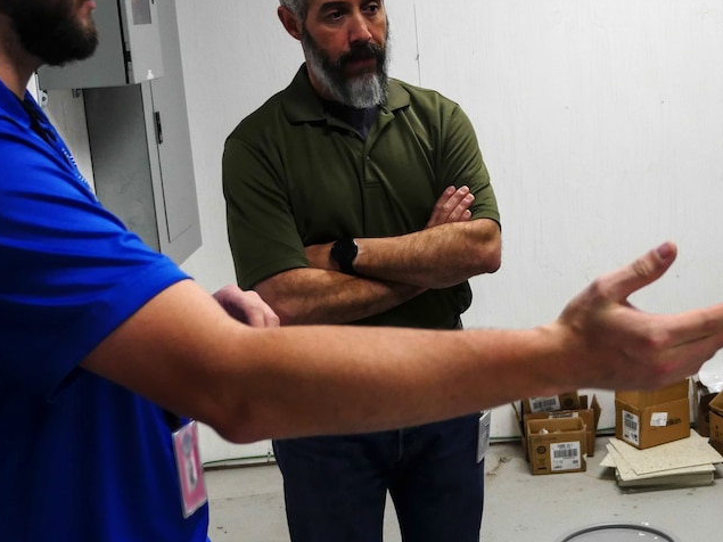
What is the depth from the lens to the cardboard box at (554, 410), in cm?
374.0
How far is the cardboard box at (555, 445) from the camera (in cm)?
357.8
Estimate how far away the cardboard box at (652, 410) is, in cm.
361.5
